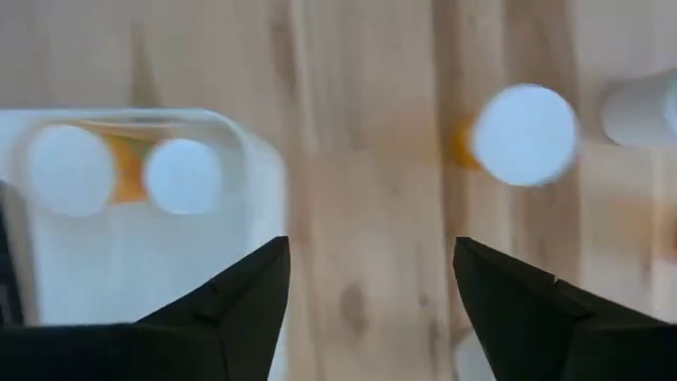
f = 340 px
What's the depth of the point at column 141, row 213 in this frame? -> 24.3 centimetres, roughly.
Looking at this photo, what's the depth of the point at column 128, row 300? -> I'd estimate 25.0 centimetres.
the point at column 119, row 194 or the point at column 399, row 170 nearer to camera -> It looks like the point at column 119, row 194 is nearer.
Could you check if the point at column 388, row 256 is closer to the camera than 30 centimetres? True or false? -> True
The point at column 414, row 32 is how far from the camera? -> The point at column 414, row 32 sits about 21.6 centimetres away.
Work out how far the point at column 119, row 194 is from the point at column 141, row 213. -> About 7.5 centimetres apart.
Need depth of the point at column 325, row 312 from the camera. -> 24.1 centimetres.
